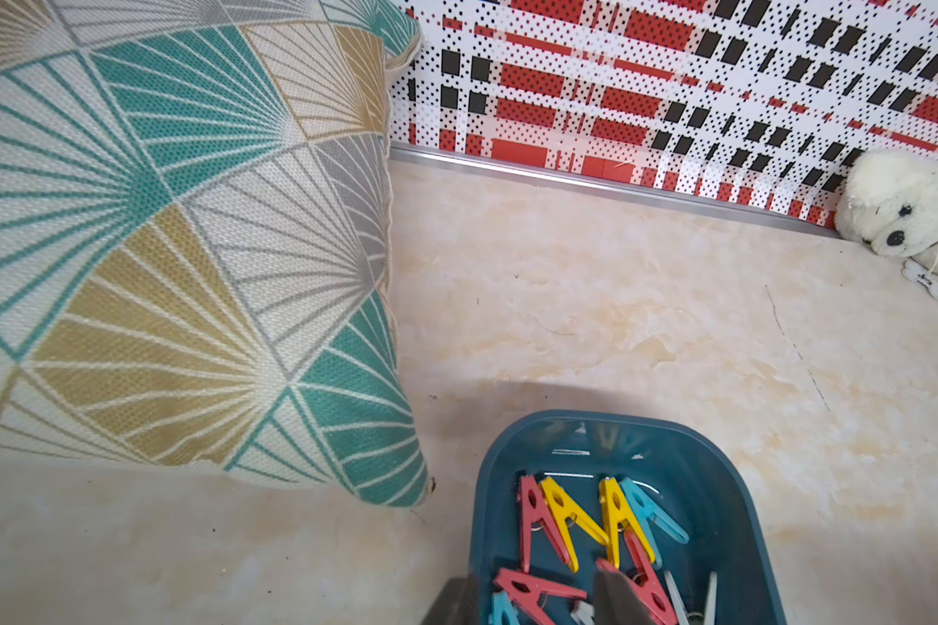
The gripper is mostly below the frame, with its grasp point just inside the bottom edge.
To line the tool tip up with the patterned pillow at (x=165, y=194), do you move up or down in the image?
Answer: Up
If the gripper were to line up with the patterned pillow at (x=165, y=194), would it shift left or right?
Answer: Left
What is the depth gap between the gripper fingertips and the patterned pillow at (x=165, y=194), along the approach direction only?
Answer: 10.3 centimetres
